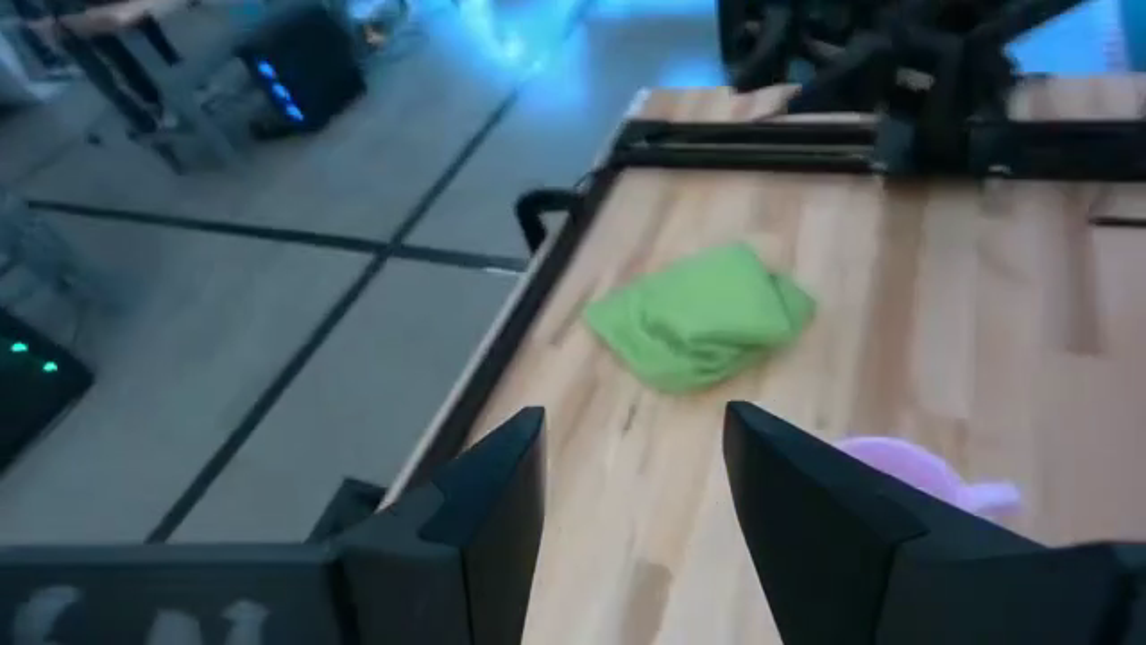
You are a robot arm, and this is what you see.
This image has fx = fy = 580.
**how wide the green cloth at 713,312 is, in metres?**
0.170 m.

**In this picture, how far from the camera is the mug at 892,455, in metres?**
0.355 m.

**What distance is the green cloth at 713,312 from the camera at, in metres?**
0.508 m.

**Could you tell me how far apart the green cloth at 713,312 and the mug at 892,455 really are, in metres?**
0.194 m.

